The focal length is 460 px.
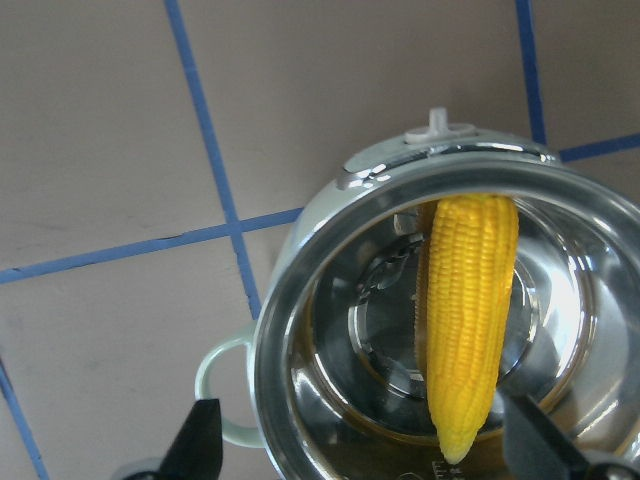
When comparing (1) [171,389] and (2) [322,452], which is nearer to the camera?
(2) [322,452]

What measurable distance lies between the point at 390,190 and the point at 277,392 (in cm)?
12.7

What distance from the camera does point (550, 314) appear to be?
326 mm

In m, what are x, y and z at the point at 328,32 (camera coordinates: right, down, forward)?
(0.003, -0.148, 0.332)

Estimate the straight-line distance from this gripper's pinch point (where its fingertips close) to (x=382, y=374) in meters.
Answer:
0.20

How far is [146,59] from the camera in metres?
0.34

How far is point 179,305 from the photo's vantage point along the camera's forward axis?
0.39 m

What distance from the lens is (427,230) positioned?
1.014ft

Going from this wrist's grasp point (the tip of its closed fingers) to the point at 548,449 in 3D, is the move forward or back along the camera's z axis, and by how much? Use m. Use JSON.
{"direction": "back", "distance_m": 0.045}

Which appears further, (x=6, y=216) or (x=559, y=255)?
(x=6, y=216)

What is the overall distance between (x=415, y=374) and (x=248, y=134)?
22.1 cm

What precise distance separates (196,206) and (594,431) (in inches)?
12.37

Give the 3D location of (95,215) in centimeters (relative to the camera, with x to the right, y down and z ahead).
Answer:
(-18.4, -1.9, 37.1)

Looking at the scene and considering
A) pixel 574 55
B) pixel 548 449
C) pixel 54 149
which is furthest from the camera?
pixel 54 149

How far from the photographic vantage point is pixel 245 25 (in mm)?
333

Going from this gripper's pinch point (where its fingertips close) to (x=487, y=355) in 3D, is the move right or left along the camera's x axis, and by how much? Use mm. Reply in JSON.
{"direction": "right", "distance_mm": 87}

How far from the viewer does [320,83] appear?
34.0cm

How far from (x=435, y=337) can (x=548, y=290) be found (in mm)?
95

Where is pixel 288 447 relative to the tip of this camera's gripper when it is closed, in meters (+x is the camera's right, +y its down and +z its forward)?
(-0.032, 0.060, 0.102)

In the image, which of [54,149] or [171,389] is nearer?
[54,149]

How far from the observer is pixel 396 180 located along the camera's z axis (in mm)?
225

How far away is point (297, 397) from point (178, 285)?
161 millimetres

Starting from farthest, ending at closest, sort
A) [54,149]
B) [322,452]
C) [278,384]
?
[54,149], [322,452], [278,384]

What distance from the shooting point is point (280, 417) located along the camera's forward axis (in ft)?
0.85

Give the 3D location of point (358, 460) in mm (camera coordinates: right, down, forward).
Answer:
(22, 143, 299)

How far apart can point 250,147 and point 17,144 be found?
18.4cm

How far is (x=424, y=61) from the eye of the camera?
33.3 centimetres
